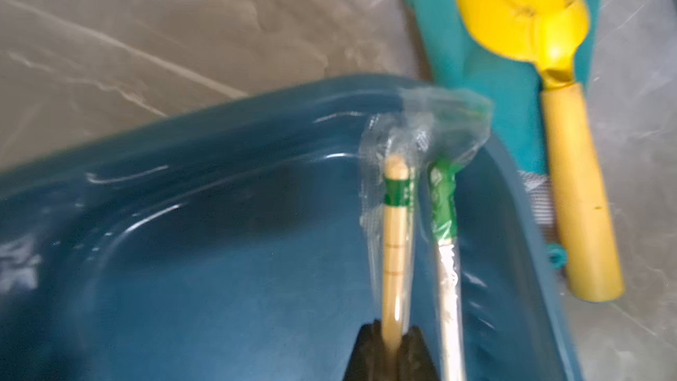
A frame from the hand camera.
tool-frame move to the teal glove ... 3.7 cm to the right, 4.9 cm up and 9.4 cm forward.
